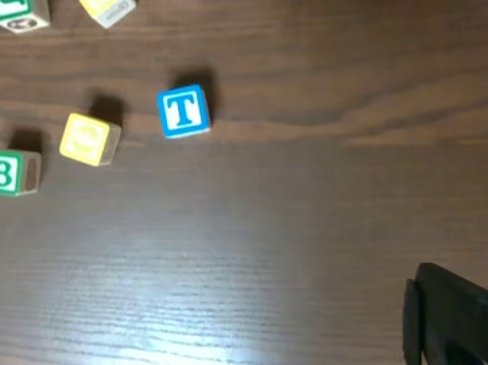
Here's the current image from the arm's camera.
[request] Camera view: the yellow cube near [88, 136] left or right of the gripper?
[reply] left
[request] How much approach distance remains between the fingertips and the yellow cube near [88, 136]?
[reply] 204 millimetres
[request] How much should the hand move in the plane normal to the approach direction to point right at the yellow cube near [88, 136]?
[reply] 67 millimetres to the left, 43 millimetres down
